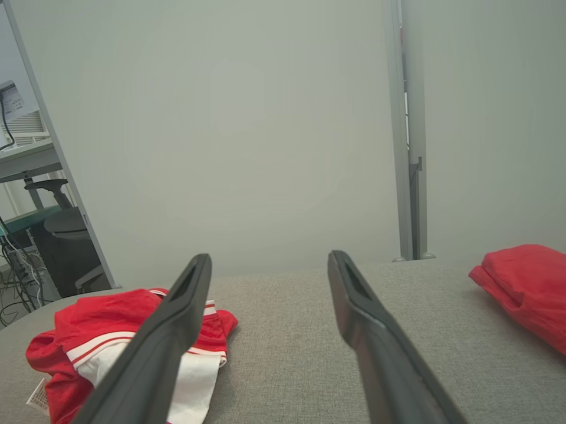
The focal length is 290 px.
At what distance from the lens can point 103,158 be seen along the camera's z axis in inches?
33.63

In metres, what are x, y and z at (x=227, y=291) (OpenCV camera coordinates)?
(-0.096, 0.138, 0.505)

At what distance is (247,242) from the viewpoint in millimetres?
870

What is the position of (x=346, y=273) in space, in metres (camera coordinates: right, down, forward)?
(0.020, 0.019, 0.094)

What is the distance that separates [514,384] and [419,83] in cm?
62.9

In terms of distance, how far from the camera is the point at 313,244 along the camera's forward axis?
841 mm

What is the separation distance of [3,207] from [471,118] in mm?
3055

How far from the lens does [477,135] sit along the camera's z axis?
2.295 ft

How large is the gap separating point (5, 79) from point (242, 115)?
3.041 feet

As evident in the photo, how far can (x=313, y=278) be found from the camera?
0.499m

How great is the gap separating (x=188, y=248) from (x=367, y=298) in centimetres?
88.6

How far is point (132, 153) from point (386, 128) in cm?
70.2

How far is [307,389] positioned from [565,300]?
25.1cm

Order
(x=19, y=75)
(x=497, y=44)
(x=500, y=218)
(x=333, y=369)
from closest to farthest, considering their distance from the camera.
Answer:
(x=333, y=369), (x=497, y=44), (x=500, y=218), (x=19, y=75)

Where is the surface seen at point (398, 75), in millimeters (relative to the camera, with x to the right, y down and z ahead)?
(267, -316, 688)

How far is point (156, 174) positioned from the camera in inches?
33.28

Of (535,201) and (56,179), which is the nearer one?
(535,201)

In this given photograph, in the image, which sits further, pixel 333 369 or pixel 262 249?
pixel 262 249

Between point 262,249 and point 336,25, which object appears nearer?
point 336,25

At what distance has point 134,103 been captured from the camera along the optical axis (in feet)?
2.595

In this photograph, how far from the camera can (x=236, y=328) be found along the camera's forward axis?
392 mm

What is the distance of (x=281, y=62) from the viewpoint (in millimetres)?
710

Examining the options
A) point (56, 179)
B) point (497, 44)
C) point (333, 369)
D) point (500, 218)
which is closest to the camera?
point (333, 369)
